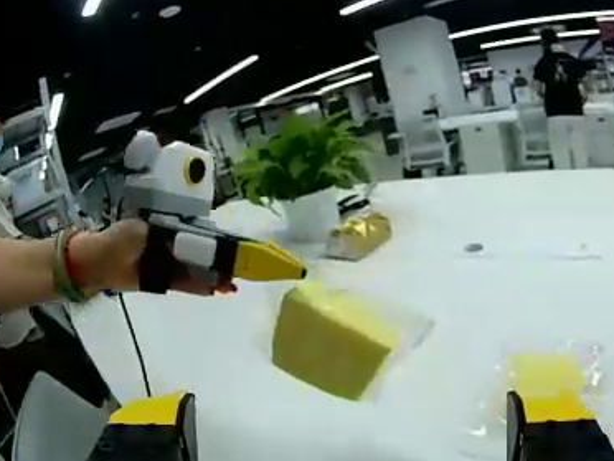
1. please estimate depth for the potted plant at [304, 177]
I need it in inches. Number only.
33.8
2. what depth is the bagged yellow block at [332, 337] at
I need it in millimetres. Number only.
226
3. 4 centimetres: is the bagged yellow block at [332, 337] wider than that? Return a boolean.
True
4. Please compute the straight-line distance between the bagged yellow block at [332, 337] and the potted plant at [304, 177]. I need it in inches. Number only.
26.8
